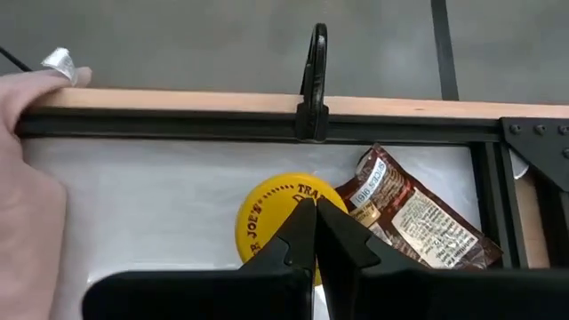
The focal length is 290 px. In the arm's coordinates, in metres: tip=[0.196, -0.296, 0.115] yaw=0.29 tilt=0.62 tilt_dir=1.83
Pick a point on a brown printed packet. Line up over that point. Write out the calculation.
Brown printed packet: pixel (413, 219)
Where the gripper would land: (300, 224)
Gap right in the picture ≈ 0.089 m
Gap up in the picture ≈ 0.004 m
Picture right, in the arm's axes = (cos(yaw), sin(yaw)) = (cos(0.29), sin(0.29)) = (0.958, 0.286)
Picture up, in the arm's axes = (-sin(yaw), cos(yaw)) = (-0.286, 0.958)
Move = gap right × picture right + gap up × picture up = 0.089 × (0.958, 0.286) + 0.004 × (-0.286, 0.958) = (0.084, 0.029) m
Goal = tip + move = (0.196, -0.296) + (0.084, 0.029) = (0.280, -0.267) m
Length of the move = √(0.084² + 0.029²) = 0.089 m
Lined up to begin with (within 0.02 m)? 0.089 ≥ 0.02, so no
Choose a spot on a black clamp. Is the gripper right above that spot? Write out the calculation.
Black clamp: pixel (312, 80)
Where the gripper would land: (300, 224)
Gap right in the picture ≈ 0.008 m
Gap up in the picture ≈ 0.103 m
Picture right, in the arm's axes = (cos(yaw), sin(yaw)) = (cos(0.29), sin(0.29)) = (0.958, 0.286)
Picture up, in the arm's axes = (-sin(yaw), cos(yaw)) = (-0.286, 0.958)
Move = gap right × picture right + gap up × picture up = 0.008 × (0.958, 0.286) + 0.103 × (-0.286, 0.958) = (-0.022, 0.101) m
Goal = tip + move = (0.196, -0.296) + (-0.022, 0.101) = (0.174, -0.195) m
Length of the move = √((-0.022)² + 0.101²) = 0.103 m
Lined up (within 0.02 m)? 0.103 ≥ 0.02, so no
